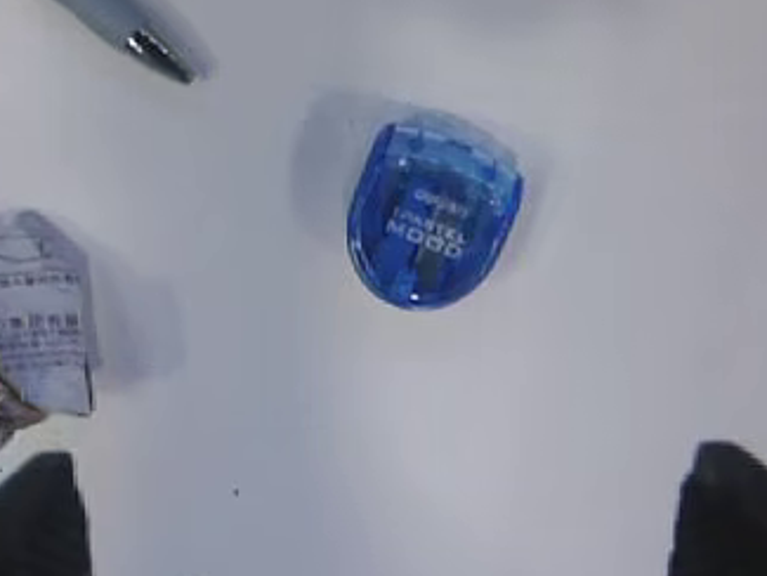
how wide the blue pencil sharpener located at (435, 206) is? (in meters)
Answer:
Close to 0.035 meters.
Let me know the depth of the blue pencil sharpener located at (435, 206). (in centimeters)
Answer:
The camera is 26.1 centimeters from the blue pencil sharpener located at (435, 206).
